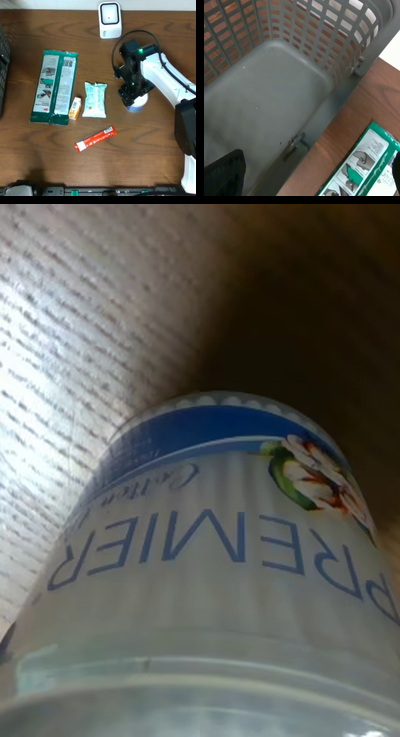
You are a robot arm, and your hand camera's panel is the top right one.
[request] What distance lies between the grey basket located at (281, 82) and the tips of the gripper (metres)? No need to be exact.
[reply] Roughly 0.39 metres.
